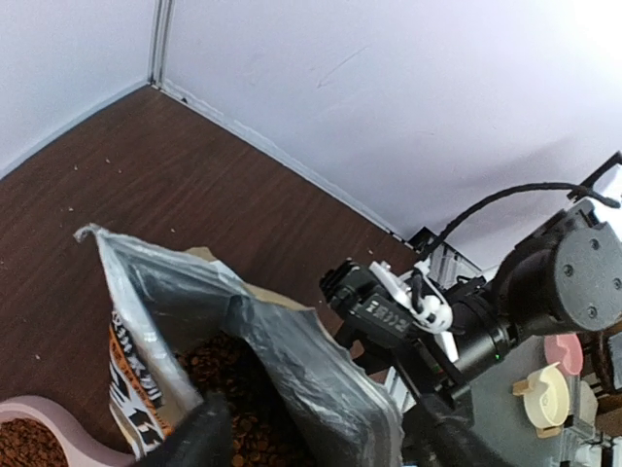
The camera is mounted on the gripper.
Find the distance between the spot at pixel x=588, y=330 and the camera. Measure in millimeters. 127 mm.
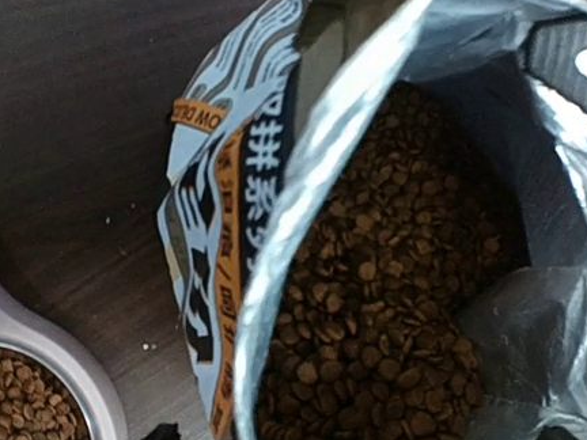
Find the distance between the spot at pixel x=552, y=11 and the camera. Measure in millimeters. 89 mm.
